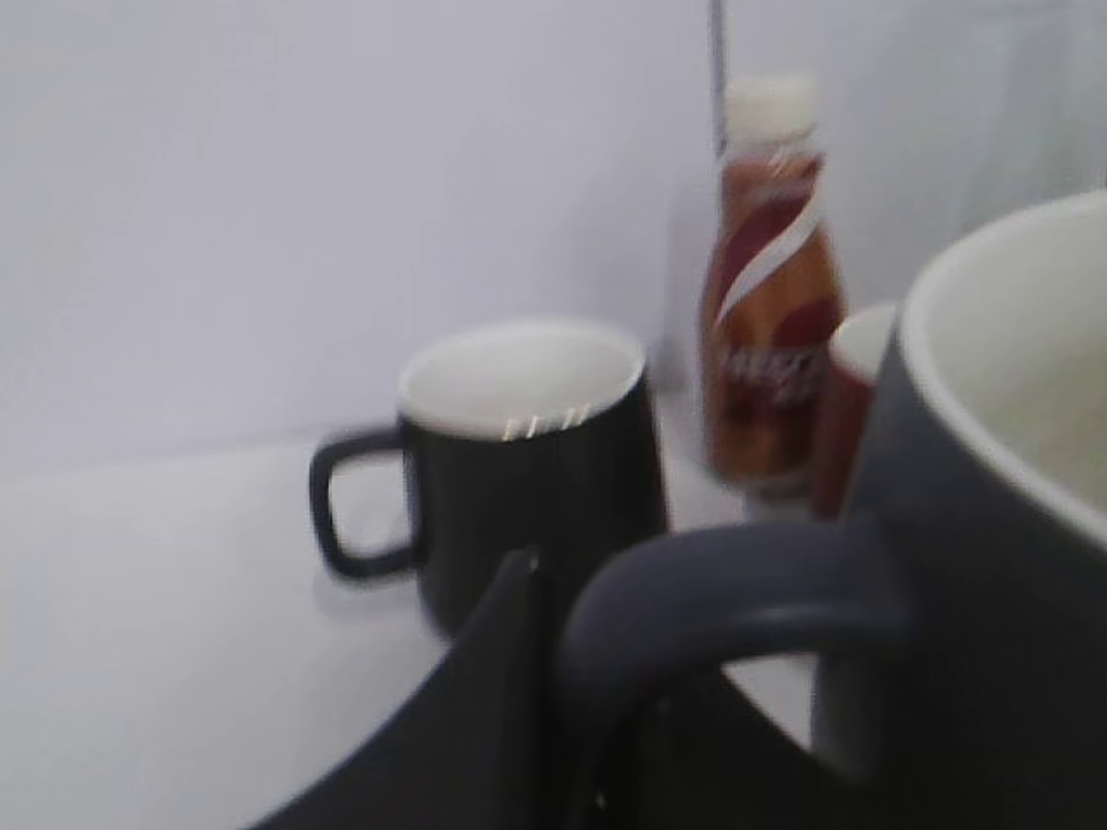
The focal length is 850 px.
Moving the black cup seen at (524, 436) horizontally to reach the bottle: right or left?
right
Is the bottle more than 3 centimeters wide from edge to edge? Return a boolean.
true
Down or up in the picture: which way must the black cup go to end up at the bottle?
up
